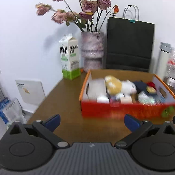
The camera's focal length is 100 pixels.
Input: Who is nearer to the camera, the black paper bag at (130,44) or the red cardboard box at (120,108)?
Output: The red cardboard box is closer to the camera.
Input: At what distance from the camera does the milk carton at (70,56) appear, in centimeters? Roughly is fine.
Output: That's 46 centimeters.
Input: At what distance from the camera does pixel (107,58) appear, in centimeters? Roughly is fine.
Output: I'd estimate 52 centimeters.
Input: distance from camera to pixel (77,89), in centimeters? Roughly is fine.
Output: About 45 centimeters from the camera.
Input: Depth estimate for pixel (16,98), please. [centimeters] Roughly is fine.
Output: Approximately 114 centimeters.
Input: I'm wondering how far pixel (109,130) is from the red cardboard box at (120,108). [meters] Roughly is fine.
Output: 0.07 meters
